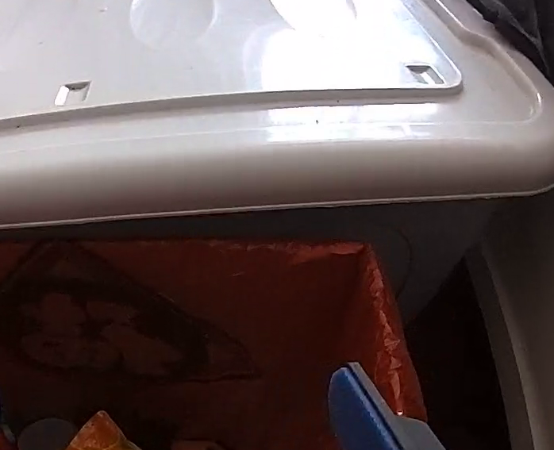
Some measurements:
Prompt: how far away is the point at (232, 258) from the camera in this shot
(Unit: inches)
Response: 10.4 inches

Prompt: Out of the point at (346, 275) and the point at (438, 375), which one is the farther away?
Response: the point at (438, 375)

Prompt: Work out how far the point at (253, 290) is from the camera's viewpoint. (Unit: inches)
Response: 10.9 inches

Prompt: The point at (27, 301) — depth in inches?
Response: 11.1 inches

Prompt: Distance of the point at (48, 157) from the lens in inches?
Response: 8.9 inches

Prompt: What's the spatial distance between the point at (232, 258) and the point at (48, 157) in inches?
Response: 4.4 inches

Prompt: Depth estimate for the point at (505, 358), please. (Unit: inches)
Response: 16.5 inches

